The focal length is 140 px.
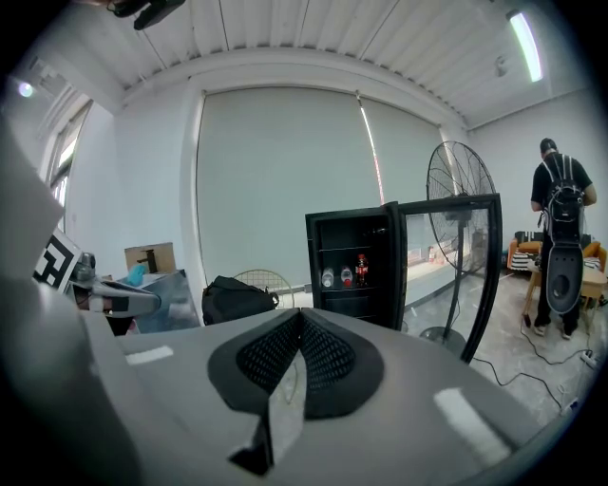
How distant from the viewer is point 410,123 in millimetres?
1400

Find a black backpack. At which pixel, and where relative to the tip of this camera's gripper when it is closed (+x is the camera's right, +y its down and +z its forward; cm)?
(236, 299), offset (-37.7, 31.1, 67.3)

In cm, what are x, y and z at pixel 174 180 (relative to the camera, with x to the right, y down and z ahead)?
(-101.3, -46.4, 88.9)

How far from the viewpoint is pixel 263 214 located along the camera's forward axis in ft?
3.947

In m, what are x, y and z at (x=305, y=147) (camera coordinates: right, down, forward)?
(0.045, -0.850, 1.214)

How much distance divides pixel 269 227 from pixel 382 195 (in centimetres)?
118.1

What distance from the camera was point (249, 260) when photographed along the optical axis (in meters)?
1.206

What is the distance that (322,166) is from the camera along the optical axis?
1246 millimetres

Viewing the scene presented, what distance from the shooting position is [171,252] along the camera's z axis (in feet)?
2.951

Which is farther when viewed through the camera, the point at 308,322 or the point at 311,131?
the point at 311,131

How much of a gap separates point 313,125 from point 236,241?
133.4 centimetres

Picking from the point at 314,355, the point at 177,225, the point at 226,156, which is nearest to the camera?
the point at 314,355

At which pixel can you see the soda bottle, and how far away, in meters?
(361, 271), 0.717 meters

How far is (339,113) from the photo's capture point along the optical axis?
4.086 ft

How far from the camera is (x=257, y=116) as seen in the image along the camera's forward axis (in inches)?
44.76

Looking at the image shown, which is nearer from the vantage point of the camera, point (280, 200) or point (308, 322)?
point (308, 322)

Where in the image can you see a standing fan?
[463,185]

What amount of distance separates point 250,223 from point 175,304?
845mm

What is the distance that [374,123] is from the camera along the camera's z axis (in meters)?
1.308

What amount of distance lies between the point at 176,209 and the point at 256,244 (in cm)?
72.2

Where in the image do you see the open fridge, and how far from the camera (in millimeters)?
(328, 233), 922 millimeters
